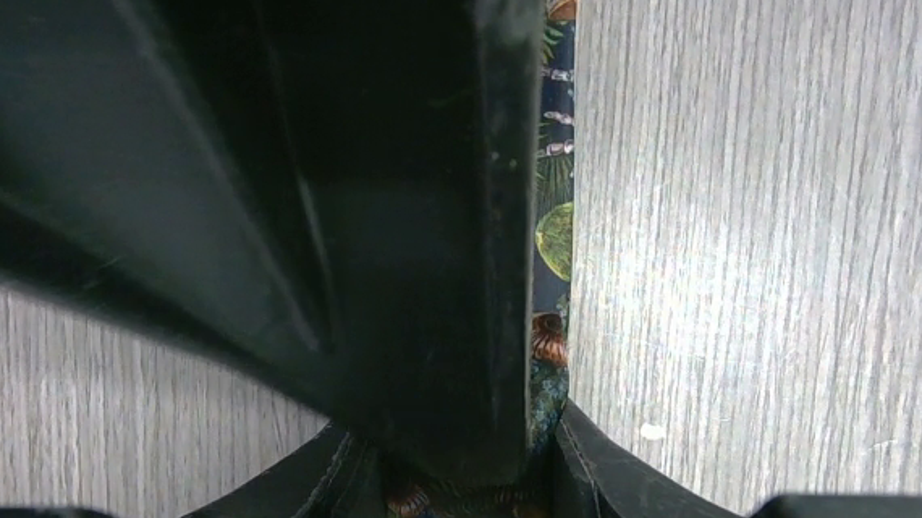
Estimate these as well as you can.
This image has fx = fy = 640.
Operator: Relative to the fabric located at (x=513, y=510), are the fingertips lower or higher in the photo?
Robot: The fingertips are higher in the photo.
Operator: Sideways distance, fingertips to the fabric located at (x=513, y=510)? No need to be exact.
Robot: 1 centimetre right.
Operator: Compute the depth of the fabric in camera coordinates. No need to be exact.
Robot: Around 11 centimetres.
